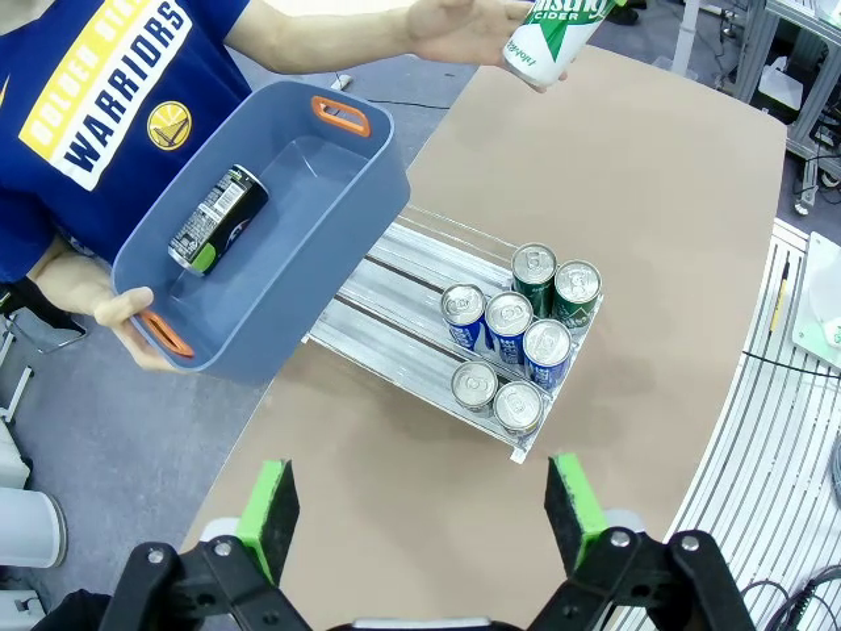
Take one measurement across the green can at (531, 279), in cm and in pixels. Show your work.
True span ≈ 4.2 cm
Edges: (514, 277), (552, 282)
Span in pixels = √((552 - 514)² + (282 - 277)²) = 38 px
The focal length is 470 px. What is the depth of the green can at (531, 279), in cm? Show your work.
Distance from the camera = focal length × true span / span in pixels = 470 × 4.2 / 38 = 51.9 cm
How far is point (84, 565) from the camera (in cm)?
156.5
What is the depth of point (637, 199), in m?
0.664
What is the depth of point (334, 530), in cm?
60.2
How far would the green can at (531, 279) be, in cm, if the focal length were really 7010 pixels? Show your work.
Distance from the camera = focal length × true span / span in pixels = 7010 × 4.2 / 38 = 774.8 cm
